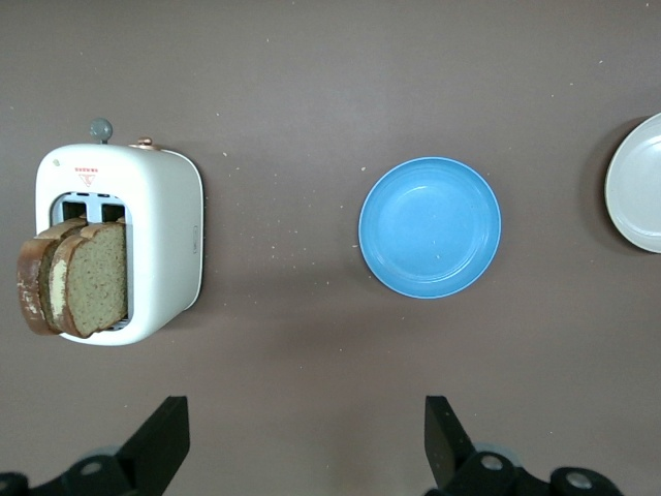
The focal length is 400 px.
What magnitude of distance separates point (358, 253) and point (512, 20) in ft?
1.243

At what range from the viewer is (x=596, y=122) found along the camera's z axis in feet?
1.821

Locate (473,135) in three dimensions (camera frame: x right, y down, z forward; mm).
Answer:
(196, -164, 560)

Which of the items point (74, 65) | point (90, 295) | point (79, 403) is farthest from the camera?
point (79, 403)

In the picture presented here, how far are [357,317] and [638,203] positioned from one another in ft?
1.405

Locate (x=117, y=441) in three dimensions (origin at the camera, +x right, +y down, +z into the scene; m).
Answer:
(-0.353, 0.308, 0.646)

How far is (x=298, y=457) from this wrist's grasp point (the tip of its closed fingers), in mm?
556

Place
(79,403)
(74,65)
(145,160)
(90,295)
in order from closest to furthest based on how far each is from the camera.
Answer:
1. (90,295)
2. (145,160)
3. (74,65)
4. (79,403)

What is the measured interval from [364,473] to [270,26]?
691 millimetres

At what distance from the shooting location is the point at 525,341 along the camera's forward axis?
610 mm

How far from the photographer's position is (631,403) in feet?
2.050

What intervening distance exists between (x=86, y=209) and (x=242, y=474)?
48.2 cm

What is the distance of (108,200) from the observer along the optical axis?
42.2 centimetres

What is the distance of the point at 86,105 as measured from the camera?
55.5 centimetres

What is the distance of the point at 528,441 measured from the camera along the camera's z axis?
0.638 metres

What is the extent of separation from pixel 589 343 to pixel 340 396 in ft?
1.287

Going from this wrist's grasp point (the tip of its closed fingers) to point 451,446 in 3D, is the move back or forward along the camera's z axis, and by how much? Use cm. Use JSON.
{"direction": "back", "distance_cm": 4.9}

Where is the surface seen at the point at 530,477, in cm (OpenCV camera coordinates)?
(5.3, 6.0, 10.6)

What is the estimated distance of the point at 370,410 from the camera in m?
0.632

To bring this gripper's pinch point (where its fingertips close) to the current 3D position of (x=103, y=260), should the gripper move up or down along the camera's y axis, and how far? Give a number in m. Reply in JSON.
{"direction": "up", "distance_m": 0.054}

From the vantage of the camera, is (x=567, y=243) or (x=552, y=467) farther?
(x=552, y=467)

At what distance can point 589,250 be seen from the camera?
0.586m

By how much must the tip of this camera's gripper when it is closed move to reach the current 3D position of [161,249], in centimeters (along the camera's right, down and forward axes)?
(-18.2, -6.6, 28.2)

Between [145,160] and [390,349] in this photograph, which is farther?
[390,349]

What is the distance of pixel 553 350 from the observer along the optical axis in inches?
24.10

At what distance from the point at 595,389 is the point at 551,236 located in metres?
0.258

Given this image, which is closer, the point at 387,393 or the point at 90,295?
the point at 90,295
